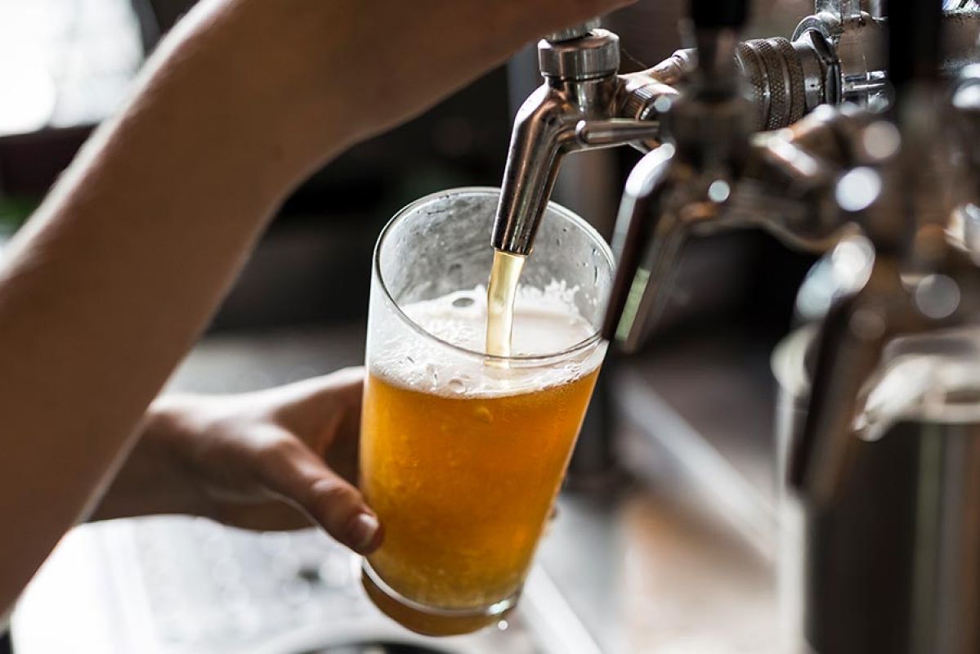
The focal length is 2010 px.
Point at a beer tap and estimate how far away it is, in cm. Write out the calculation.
Location: (570, 124)
Endpoints: (494, 246), (617, 36)
Span in pixels = sqrt((617 - 494)^2 + (246 - 36)^2) = 243 px
True span: about 7.9 cm
Depth = focal length * true span / span in pixels = 2010 * 7.9 / 243 = 65.3 cm
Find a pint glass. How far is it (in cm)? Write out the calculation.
Location: (471, 408)
Endpoints: (439, 632), (498, 192)
Span in pixels = sqrt((498 - 439)^2 + (632 - 192)^2) = 444 px
True span: about 17.2 cm
Depth = focal length * true span / span in pixels = 2010 * 17.2 / 444 = 77.9 cm
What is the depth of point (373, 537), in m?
0.79
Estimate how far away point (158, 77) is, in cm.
66.4
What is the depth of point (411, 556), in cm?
79.7
